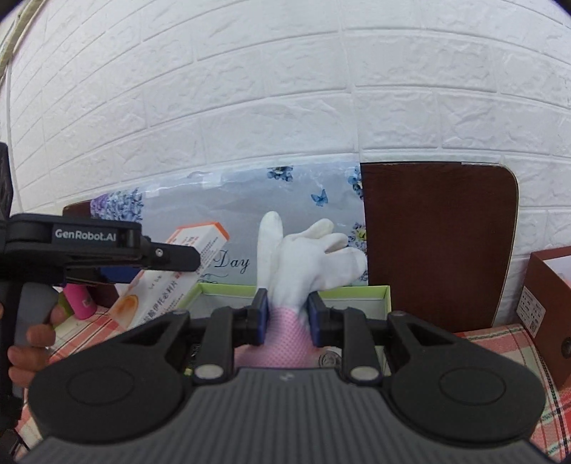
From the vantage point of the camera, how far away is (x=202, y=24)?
268 millimetres

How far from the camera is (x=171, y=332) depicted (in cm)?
7.4

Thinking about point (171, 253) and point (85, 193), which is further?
point (85, 193)

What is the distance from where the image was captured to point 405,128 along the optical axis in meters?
0.27

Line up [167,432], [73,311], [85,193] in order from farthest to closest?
[73,311] > [85,193] > [167,432]

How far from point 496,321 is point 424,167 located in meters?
0.28

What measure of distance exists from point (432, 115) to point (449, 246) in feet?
0.52

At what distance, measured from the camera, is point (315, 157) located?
30.7cm

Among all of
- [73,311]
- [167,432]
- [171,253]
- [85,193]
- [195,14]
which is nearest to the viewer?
[167,432]

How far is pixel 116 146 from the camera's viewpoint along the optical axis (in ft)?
1.21

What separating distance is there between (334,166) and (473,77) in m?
0.22

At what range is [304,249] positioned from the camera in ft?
0.51

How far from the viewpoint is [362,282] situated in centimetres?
32.3

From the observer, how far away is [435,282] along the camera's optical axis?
30.0 cm

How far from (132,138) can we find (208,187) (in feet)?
0.58

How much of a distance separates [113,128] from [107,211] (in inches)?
5.77

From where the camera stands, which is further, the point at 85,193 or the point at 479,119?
the point at 85,193

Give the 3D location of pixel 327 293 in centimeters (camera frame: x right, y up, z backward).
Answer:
(5.1, -7.9, -33.0)

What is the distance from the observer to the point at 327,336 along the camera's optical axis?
97mm

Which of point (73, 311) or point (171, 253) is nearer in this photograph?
point (171, 253)

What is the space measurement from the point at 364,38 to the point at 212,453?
1.147ft

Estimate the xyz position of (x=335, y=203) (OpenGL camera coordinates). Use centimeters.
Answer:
(5.5, 3.2, -29.8)

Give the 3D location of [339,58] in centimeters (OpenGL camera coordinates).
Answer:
(6.1, 20.1, -25.5)
